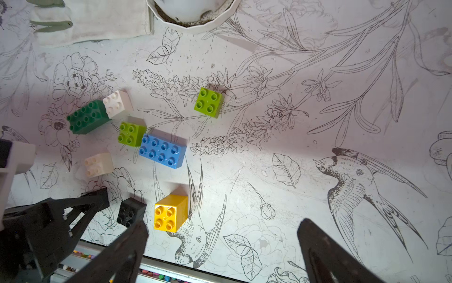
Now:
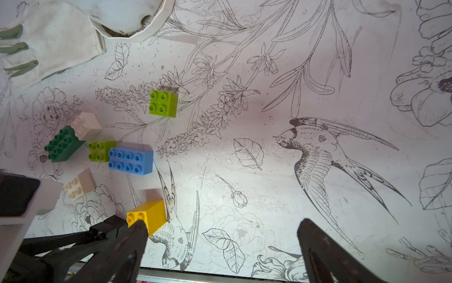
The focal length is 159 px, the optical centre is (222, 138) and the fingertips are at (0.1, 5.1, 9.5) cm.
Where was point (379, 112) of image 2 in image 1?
[417, 160]
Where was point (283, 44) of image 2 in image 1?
[340, 75]
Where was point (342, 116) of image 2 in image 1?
[383, 156]
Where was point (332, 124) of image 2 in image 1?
[372, 161]
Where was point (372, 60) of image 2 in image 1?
[421, 112]
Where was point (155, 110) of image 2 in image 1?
[202, 108]
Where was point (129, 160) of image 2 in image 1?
[164, 151]
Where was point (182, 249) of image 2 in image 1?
[198, 248]
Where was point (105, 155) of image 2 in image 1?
[136, 140]
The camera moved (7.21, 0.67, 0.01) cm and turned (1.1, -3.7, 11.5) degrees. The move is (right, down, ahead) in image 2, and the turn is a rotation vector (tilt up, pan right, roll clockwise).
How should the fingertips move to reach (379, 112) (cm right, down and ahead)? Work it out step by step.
Same point in image 1: (417, 160)
Lens distortion: small
Corrected for the turn = (417, 160) rotated by (-1.1, 3.7, -11.5) degrees = (446, 121)
Parallax in x = 446 - 379 = 67 px
Pixels from centre = 446 - 222 = 224 px
Depth = (focal length * move right - pixels from centre * move ahead) / parallax = (159 * 7.21 - 224 * 0.01) / 67 = (1146.39 - 2.24) / 67 = 1144.15 / 67 = 17.1 cm
Right of the camera ~ 17.0 cm
Down from the camera ~ -2.6 cm
From the fingertips = (right, down, depth) - fingertips = (17.0, -2.6, 17.1) - (0.1, 5.1, 9.5) = (16.9, -7.7, 7.6) cm
Between the fingers? no
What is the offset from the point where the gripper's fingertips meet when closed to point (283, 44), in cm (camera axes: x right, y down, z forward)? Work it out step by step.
Same point in image 1: (340, 75)
Lens distortion: small
Corrected for the turn = (340, 75) rotated by (-1.1, 3.7, -11.5) degrees = (340, 51)
Parallax in x = 340 - 283 = 57 px
Pixels from centre = 340 - 222 = 118 px
Depth = (focal length * move right - pixels from centre * move ahead) / parallax = (159 * 7.21 - 118 * 0.01) / 57 = (1146.39 - 1.18) / 57 = 1145.21 / 57 = 20.1 cm
Right of the camera ~ 7.8 cm
Down from the camera ~ -11.0 cm
From the fingertips = (right, down, depth) - fingertips = (7.8, -11.0, 20.1) - (0.1, 5.1, 9.5) = (7.7, -16.1, 10.6) cm
Between the fingers? no
